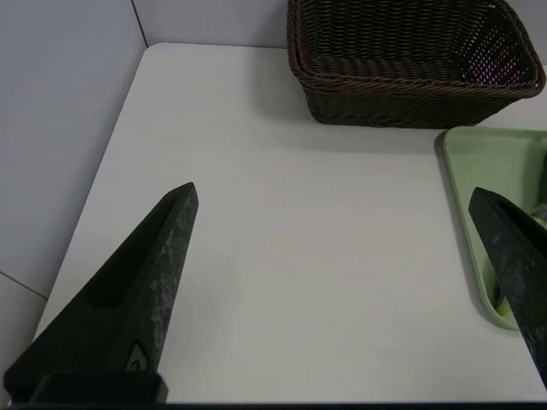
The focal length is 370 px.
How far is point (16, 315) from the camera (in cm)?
32.6
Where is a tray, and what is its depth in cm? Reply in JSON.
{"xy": [493, 155], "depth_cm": 47.4}
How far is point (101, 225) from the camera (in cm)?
39.4
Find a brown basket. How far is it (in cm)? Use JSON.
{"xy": [404, 63], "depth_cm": 56.0}
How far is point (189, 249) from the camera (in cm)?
38.5
